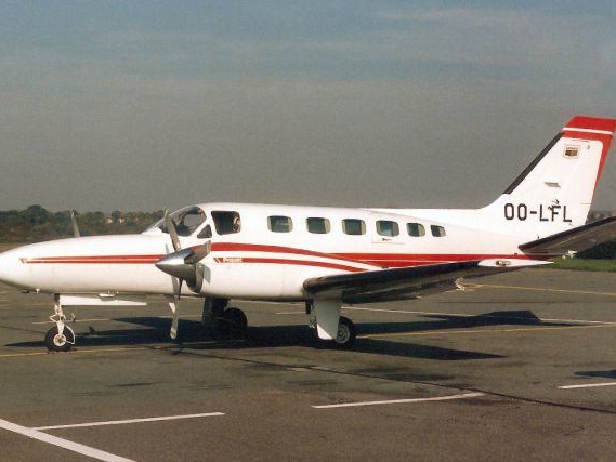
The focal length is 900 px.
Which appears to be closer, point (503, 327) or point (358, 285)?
point (358, 285)

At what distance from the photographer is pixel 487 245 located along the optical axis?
20.8 meters

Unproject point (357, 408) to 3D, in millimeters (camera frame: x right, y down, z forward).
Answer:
(626, 2233, 11361)

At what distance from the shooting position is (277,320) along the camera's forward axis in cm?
2387

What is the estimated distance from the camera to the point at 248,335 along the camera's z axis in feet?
65.5

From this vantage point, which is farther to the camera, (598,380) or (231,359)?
(231,359)

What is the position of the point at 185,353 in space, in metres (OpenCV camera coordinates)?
(-2.29, 2.29, 16.93)

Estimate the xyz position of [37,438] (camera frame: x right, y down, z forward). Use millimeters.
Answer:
(-2837, 2179, 9509)

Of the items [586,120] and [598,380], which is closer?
[598,380]

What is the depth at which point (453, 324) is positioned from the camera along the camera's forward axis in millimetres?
22398

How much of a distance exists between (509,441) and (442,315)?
15250mm

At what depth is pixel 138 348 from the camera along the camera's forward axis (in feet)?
57.5

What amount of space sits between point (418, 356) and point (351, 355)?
49.6 inches

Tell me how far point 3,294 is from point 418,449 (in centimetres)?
2683

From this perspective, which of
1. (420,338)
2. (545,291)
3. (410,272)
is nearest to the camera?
(410,272)

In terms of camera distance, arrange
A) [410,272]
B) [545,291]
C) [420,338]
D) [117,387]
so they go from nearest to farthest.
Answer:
[117,387]
[410,272]
[420,338]
[545,291]

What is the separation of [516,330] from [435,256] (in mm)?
2812

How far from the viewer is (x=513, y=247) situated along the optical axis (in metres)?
21.2

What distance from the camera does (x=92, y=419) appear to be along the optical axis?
1062 centimetres

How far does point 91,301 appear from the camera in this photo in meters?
17.0

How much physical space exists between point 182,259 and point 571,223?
10.3 m

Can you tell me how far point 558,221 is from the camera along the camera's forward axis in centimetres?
2178

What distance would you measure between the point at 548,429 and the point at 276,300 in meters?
8.03
